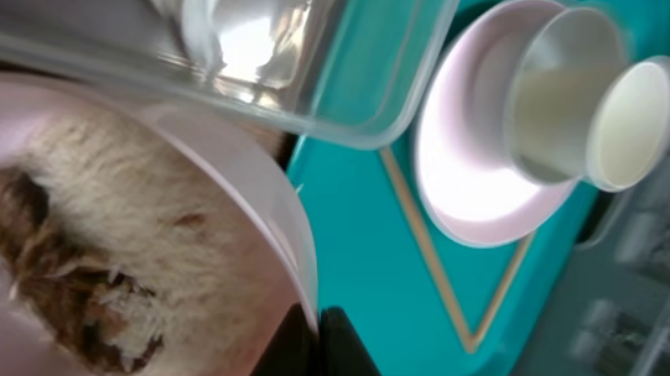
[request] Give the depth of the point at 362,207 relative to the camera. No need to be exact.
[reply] 29 cm
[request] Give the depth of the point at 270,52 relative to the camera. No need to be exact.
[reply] 22 cm
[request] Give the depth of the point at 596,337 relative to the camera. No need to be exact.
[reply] 37 cm
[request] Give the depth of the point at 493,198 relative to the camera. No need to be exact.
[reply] 34 cm
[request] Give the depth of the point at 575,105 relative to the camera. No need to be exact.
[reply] 23 cm
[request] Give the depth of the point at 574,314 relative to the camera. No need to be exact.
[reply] 38 cm
